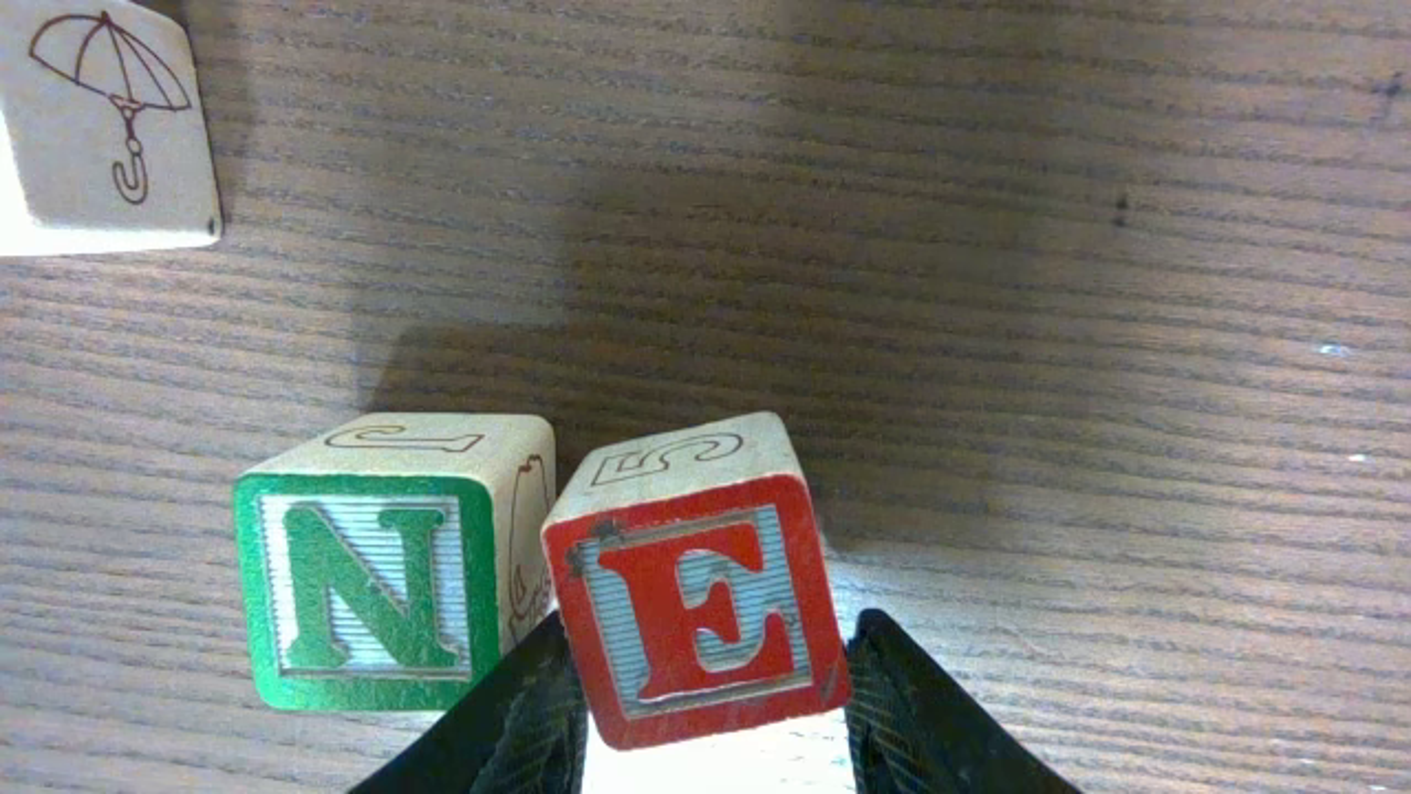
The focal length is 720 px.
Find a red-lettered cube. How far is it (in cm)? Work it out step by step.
Position in the image: (684, 550)
Endpoints: (564, 612), (822, 554)
Size in the image = √((822 − 564)² + (612 − 554)²) = 264 px
Actual size ≈ 3.0 cm
Distance from the camera = focal length × actual size / size in the image = 720 × 3.0 / 264 = 8.2 cm
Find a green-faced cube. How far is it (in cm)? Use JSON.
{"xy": [389, 517], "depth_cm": 7.9}
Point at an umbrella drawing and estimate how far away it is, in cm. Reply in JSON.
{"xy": [84, 47], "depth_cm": 8.1}
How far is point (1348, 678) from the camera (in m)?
0.12
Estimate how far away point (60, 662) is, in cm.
11.6
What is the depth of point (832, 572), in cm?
11.2
